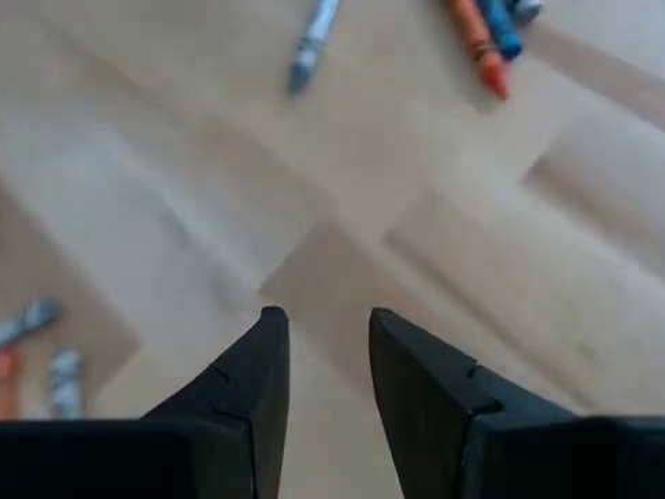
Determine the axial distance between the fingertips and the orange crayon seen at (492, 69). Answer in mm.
79 millimetres
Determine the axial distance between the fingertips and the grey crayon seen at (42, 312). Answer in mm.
59 millimetres
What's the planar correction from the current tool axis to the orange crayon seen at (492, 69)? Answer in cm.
6.2 centimetres right / 6.0 centimetres up
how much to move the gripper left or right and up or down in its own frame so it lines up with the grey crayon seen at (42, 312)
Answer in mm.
109 millimetres left / 29 millimetres down
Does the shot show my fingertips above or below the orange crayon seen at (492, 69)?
below
